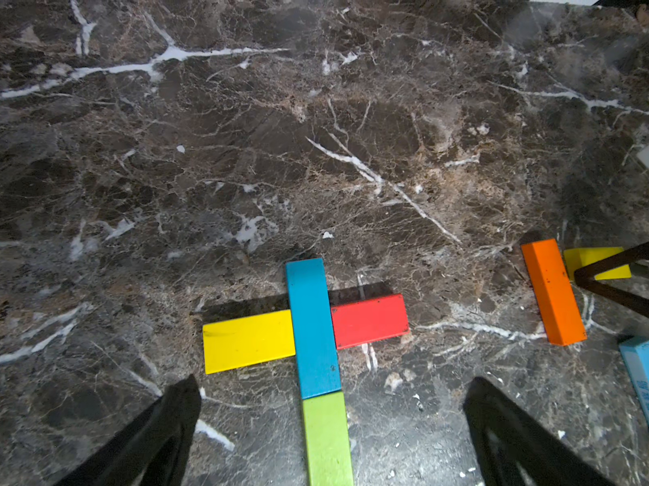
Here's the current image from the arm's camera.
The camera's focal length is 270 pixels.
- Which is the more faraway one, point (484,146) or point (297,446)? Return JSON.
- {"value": "point (484,146)"}
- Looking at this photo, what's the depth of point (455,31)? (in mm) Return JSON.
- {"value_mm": 310}
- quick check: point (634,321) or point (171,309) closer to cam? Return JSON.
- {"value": "point (171,309)"}
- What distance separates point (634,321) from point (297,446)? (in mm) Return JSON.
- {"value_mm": 354}
